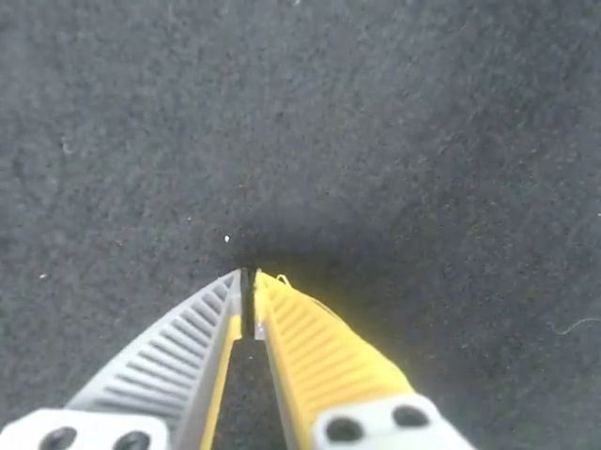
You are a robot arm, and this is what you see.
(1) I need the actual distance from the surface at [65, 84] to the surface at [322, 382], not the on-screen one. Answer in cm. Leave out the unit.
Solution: 9.4
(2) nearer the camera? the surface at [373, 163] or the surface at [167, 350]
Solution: surface at [167, 350]
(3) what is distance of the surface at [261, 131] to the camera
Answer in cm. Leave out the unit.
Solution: 12.7
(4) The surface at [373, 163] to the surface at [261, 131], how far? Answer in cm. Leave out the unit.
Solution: 4.0
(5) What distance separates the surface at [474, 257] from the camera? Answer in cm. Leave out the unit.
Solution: 15.9
